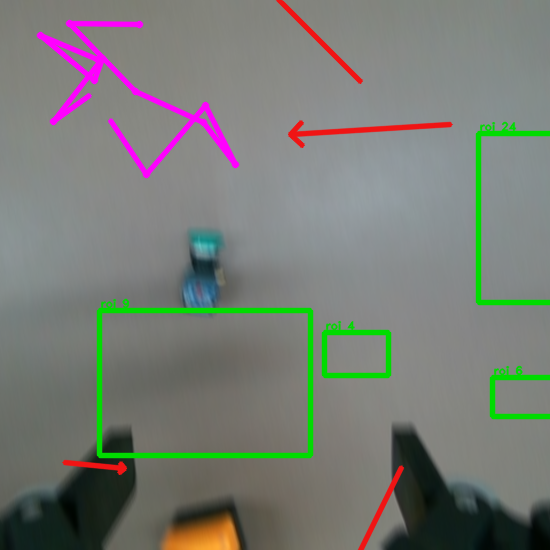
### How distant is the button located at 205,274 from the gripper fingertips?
31.8 centimetres

